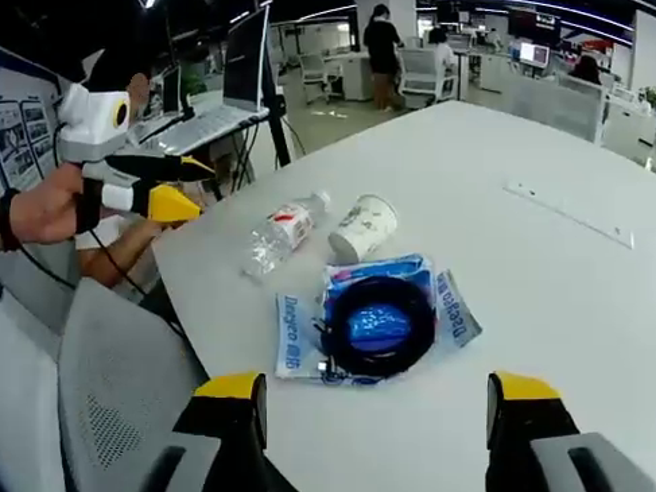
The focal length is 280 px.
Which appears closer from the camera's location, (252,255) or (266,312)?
(266,312)

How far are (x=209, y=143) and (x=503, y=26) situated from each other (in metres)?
6.16

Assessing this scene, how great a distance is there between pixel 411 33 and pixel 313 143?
3339mm

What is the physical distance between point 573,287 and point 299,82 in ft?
16.96

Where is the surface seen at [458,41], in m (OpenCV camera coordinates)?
(1.403, -2.400, 2.392)

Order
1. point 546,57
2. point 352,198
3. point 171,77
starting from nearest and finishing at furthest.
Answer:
point 352,198
point 171,77
point 546,57

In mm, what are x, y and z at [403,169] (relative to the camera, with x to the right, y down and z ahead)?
(155, -162, 566)

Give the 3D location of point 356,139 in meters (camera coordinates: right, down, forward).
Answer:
(0.071, -0.289, 0.731)

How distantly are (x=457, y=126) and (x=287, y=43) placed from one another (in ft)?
17.72

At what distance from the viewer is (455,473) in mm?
165

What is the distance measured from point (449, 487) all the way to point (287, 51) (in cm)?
607.0

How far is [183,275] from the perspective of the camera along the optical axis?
422 millimetres

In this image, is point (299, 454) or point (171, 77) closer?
point (299, 454)

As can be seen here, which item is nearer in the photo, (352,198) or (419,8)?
(352,198)

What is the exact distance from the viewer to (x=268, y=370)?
281 mm

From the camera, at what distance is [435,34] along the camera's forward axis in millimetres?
2289

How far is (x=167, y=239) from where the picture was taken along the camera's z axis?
0.52 m

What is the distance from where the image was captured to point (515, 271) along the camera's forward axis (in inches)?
12.46

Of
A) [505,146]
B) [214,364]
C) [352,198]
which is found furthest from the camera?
[505,146]

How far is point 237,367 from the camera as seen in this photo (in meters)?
0.29

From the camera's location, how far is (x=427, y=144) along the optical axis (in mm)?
650

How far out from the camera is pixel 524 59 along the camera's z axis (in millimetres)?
2090

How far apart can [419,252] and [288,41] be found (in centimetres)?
588.7
